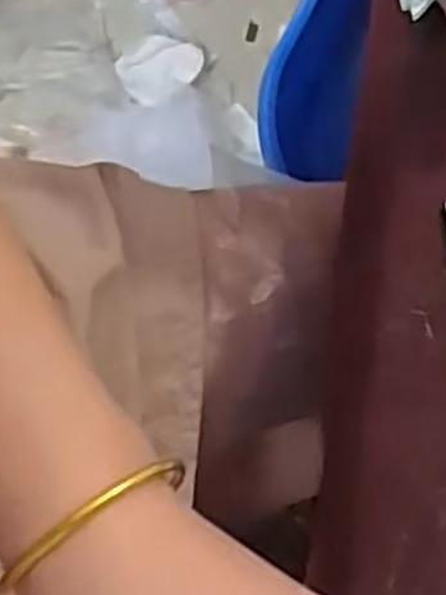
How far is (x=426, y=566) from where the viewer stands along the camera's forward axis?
32.6 centimetres

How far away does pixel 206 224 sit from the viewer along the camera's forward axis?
456 millimetres

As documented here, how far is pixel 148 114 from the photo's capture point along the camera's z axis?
106.2 cm

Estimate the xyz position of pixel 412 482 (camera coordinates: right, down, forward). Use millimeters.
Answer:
(70, 68, 334)

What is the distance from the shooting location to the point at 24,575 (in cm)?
21.5

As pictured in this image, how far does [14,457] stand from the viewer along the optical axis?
0.743ft

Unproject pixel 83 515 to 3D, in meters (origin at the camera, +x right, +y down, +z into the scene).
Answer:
(-0.031, 0.050, 0.215)

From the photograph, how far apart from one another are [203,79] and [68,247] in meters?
0.693

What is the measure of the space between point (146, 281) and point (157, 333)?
2.5cm

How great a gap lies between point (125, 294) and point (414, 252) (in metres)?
0.139

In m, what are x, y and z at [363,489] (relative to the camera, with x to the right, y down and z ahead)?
(0.053, 0.072, 0.339)

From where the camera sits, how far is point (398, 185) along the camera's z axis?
35.3 cm

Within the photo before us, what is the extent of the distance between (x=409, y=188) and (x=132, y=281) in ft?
0.451

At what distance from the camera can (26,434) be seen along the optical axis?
225mm

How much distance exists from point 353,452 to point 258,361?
0.106 metres

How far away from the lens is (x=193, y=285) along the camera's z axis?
0.427 m

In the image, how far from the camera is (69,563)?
21.1 cm
